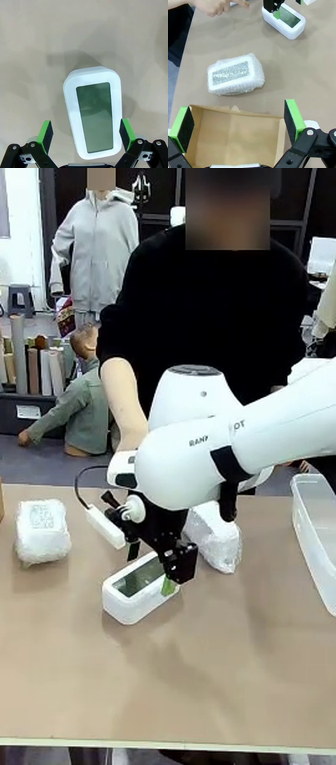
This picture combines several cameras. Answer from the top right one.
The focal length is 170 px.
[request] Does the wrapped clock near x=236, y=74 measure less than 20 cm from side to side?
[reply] yes
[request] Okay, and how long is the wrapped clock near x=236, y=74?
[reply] About 15.2 cm, I think.
